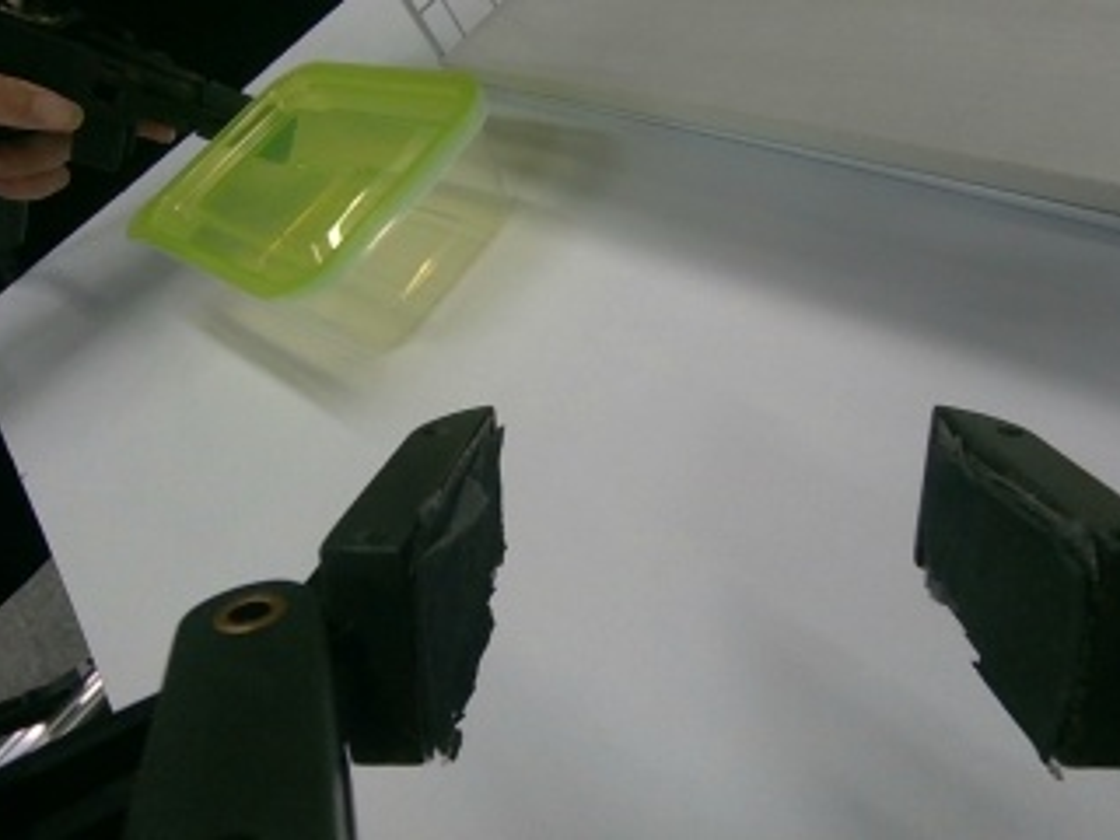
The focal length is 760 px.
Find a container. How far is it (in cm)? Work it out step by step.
Location: (309, 169)
Edge pixels: (249, 296), (467, 78)
Size in the image = √((467 − 249)² + (296 − 78)²) = 308 px
Actual size ≈ 11.1 cm
Distance = focal length × actual size ÷ size in the image = 760 × 11.1 ÷ 308 = 27.4 cm
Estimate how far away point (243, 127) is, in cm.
33.4
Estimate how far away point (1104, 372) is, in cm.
17.7
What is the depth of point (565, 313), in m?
0.261
